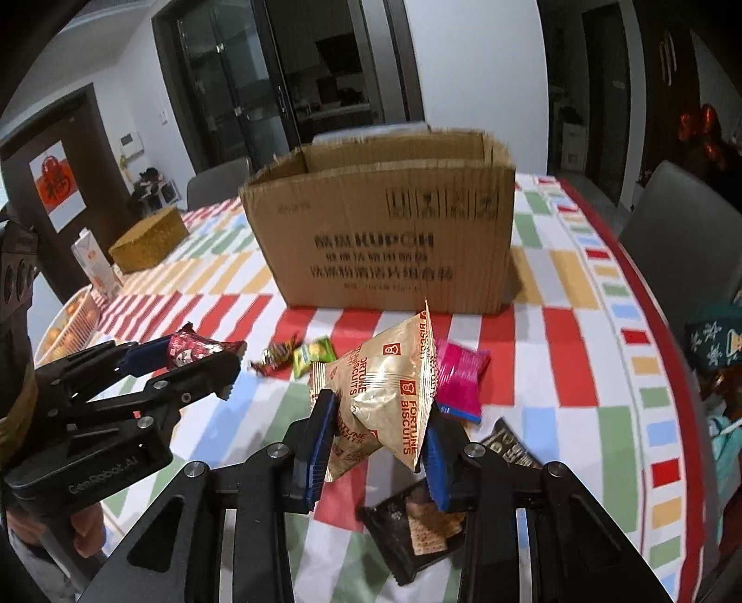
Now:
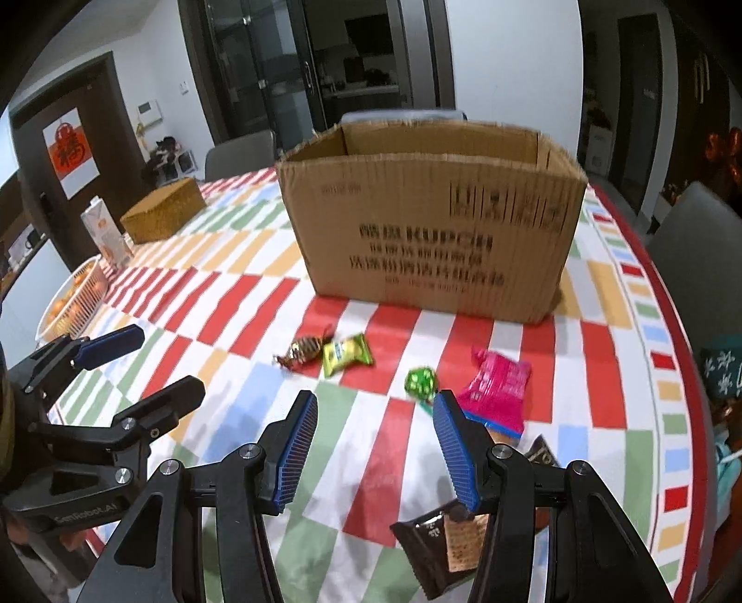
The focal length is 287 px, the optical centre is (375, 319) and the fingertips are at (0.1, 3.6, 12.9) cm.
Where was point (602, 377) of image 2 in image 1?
[568, 358]
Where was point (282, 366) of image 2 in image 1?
[257, 372]
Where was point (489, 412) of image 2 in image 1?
[445, 398]
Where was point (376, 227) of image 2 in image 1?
[329, 237]
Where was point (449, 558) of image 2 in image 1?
[414, 541]
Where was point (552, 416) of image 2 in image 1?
[514, 399]
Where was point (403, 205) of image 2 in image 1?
[348, 214]
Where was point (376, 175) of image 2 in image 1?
[321, 191]
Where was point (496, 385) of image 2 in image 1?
[448, 370]
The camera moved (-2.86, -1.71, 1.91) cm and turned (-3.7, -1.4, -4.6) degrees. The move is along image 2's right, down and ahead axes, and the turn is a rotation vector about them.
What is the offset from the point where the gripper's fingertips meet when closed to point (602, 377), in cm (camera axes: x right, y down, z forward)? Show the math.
In image 1: (568, 358)
Lens distortion: too large to triangulate
Estimated depth ≈ 19.5 cm
Right of the camera ≈ 20.6 cm
Down from the camera ≈ 5.2 cm
Offset = (right, down, depth) − fingertips = (20.6, 5.2, 19.5) − (0.1, 3.6, 12.9) = (20.5, 1.6, 6.6) cm
Is that point where the fingertips would close? no
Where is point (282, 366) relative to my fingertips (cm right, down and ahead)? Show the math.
In image 1: (257, 372)
Lens distortion: too large to triangulate
Estimated depth ≈ 24.5 cm
Right of the camera ≈ -8.3 cm
Down from the camera ≈ 4.2 cm
Offset = (right, down, depth) − fingertips = (-8.3, 4.2, 24.5) − (0.1, 3.6, 12.9) = (-8.4, 0.6, 11.6) cm
Is that point where the fingertips would close? no
